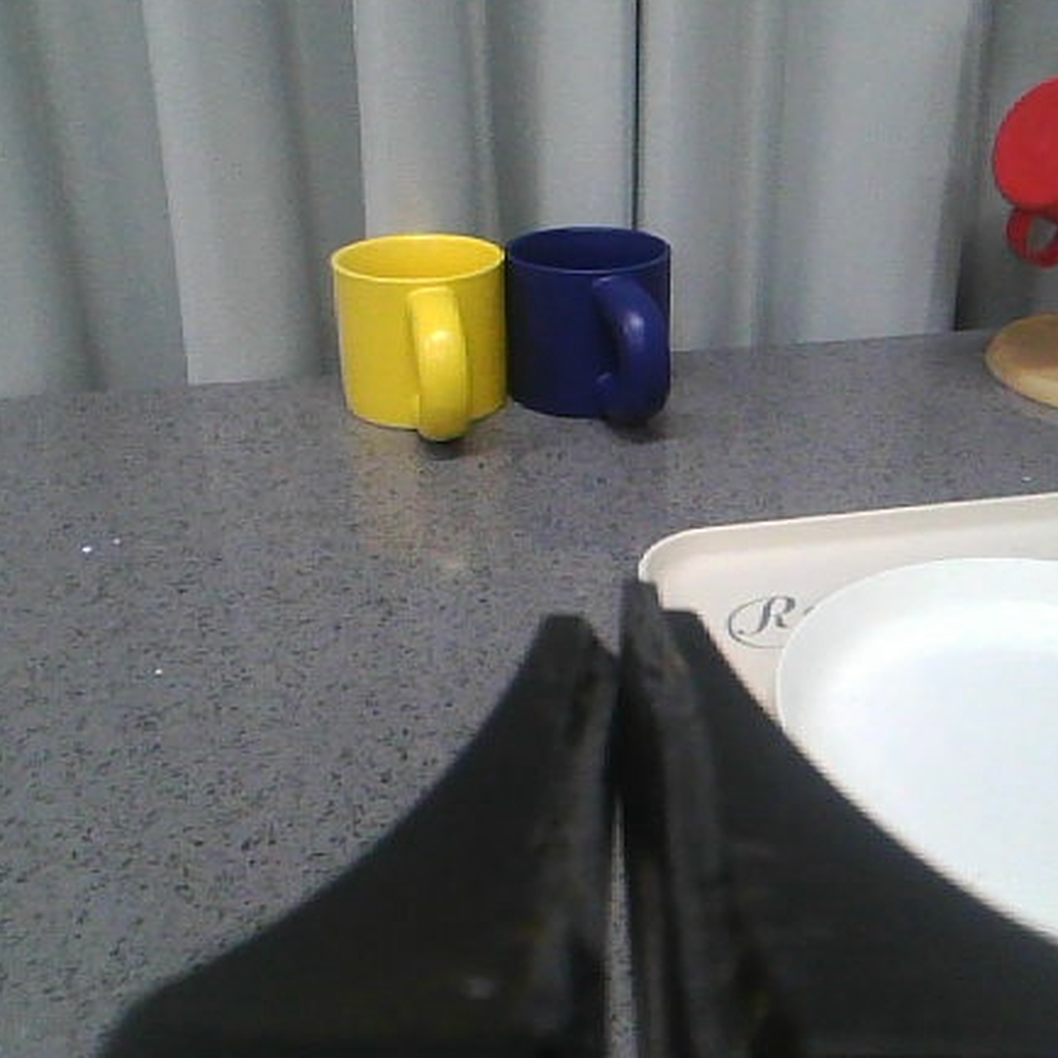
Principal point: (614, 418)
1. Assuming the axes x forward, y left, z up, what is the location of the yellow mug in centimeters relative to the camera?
(57.8, 9.4, 5.9)
